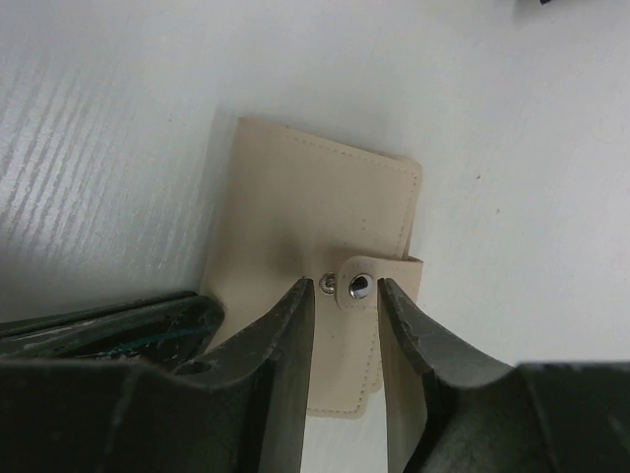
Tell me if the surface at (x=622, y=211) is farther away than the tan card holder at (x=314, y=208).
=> yes
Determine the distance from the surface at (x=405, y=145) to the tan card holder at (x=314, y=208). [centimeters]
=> 5.5 cm
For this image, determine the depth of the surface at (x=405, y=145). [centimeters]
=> 18.2 cm
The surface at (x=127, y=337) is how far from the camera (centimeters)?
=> 12.9 cm
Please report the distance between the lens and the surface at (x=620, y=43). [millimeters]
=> 214 mm
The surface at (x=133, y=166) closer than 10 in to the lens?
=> yes
